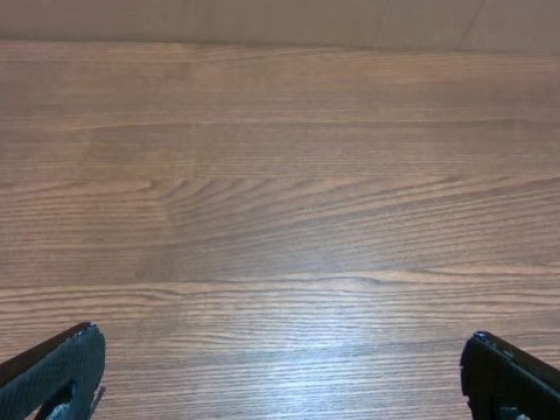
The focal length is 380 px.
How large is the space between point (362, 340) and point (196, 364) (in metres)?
0.151

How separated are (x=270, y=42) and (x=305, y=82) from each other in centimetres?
9.6

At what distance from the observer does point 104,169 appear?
430 millimetres

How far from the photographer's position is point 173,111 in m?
0.487

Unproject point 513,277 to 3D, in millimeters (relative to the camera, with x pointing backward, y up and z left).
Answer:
(-398, -72, -250)

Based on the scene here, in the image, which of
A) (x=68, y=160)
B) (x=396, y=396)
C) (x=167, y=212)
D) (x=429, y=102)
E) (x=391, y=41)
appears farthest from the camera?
(x=391, y=41)

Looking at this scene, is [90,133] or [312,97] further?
[312,97]

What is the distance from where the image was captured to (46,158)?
1.420 ft

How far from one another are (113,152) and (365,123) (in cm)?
31.7

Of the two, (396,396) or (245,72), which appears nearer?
(396,396)

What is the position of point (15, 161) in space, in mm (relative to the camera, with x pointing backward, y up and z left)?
(-428, 55, 297)

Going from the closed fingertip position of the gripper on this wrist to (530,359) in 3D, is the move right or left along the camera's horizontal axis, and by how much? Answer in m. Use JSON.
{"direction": "right", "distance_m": 0.050}

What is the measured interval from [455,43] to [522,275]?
1.281ft

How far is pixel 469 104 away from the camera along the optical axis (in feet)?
1.769

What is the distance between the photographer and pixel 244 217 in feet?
1.349

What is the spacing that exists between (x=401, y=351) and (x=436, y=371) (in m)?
0.035

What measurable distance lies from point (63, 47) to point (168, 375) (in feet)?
1.569

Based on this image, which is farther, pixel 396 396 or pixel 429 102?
pixel 429 102

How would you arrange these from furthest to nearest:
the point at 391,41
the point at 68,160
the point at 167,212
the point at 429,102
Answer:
the point at 391,41 → the point at 429,102 → the point at 68,160 → the point at 167,212

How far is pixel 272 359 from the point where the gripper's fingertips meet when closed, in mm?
260

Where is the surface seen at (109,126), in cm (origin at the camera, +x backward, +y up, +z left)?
(-46.4, 10.2, 20.9)

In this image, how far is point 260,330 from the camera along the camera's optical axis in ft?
1.142

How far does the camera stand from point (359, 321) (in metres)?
0.360

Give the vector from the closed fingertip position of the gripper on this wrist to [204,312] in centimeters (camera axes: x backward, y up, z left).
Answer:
(-25.8, -6.1, 7.0)

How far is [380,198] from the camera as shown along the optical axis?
43.9cm

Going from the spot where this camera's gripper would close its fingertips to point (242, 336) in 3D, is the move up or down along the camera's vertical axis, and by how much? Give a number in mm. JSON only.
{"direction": "down", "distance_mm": 81}

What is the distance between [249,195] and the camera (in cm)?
42.7
